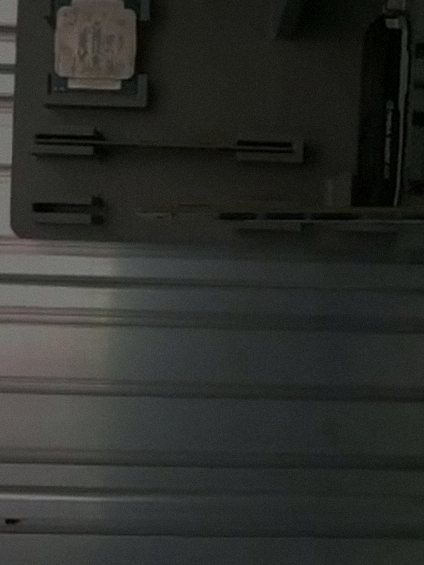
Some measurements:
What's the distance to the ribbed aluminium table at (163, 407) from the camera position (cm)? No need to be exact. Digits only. 39
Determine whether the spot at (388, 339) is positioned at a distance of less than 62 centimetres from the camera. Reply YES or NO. YES
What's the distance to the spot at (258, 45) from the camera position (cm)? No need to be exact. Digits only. 37
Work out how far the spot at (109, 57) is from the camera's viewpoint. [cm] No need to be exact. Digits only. 36
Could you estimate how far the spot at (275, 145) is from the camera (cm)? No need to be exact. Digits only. 36
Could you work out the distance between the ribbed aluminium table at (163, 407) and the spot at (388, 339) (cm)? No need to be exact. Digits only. 13
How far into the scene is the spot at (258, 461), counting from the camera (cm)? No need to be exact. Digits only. 39
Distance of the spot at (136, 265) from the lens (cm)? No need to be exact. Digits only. 39
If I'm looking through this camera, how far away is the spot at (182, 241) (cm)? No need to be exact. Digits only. 38
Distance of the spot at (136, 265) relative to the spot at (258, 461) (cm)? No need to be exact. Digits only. 13
